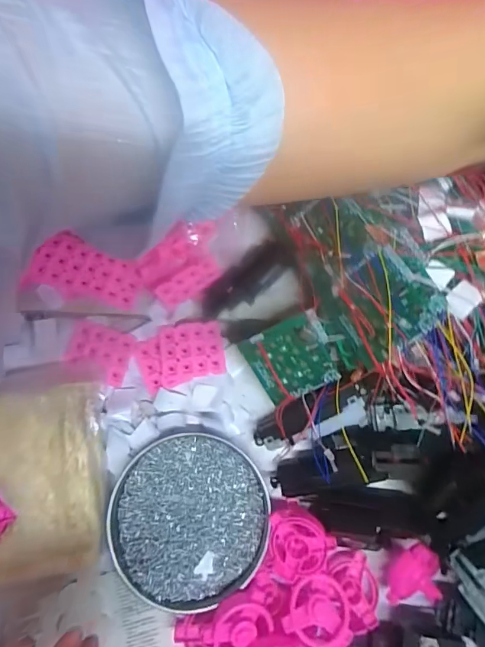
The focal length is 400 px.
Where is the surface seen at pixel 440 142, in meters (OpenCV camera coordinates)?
(0.090, -0.083, 0.174)

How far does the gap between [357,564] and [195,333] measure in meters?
0.25

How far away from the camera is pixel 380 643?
36.6cm

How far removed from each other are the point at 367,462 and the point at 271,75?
11.57 inches

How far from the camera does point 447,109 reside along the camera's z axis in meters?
0.16

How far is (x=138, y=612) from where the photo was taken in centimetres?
37.7

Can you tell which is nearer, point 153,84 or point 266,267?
point 153,84

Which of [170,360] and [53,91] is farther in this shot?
[170,360]

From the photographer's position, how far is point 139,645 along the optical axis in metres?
0.37

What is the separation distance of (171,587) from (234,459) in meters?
0.11

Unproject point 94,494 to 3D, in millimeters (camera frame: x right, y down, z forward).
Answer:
(-128, 146, 370)

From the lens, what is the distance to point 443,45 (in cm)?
14.7

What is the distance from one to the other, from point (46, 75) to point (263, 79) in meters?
0.07

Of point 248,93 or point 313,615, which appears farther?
point 313,615

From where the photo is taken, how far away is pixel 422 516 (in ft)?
1.16

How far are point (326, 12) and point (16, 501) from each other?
0.42 meters

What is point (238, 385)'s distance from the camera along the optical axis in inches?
15.71

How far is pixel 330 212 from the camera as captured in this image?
0.35m

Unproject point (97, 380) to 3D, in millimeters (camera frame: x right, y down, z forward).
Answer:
(-134, 51, 384)

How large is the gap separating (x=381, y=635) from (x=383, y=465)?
15.7 cm

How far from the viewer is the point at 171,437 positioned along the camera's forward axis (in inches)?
15.15
